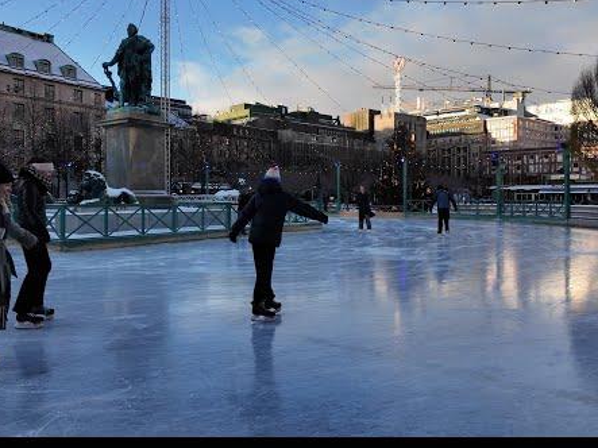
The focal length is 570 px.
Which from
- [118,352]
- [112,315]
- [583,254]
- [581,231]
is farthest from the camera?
[581,231]

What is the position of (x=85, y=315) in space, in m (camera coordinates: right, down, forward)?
(-2.41, 1.03, 6.29)

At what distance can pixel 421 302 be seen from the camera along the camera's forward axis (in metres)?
7.28

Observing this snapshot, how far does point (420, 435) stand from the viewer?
10.6 ft

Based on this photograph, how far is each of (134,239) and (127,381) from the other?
10882 millimetres

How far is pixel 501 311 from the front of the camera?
22.4ft

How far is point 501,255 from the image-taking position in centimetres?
1317

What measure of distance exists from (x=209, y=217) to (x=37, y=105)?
4990 centimetres

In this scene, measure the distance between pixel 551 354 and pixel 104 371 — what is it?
3656mm

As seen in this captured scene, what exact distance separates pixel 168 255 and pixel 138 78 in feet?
25.9

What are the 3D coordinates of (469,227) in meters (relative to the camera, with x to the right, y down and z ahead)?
(7.20, 0.12, 24.81)

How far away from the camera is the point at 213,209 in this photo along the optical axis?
1786 cm

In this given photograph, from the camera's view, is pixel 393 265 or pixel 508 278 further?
pixel 393 265

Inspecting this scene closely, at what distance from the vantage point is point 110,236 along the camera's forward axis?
13.9 metres

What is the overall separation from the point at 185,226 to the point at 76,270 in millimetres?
6727

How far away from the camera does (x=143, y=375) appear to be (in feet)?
13.7

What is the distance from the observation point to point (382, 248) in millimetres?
14509

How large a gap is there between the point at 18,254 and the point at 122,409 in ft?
33.7

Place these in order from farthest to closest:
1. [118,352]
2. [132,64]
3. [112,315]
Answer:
[132,64] > [112,315] > [118,352]

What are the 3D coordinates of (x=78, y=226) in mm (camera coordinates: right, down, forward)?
(-5682, 59, 14245)

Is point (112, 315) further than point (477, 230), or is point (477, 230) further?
point (477, 230)

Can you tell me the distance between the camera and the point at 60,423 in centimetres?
323

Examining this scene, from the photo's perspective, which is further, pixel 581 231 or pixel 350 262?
pixel 581 231
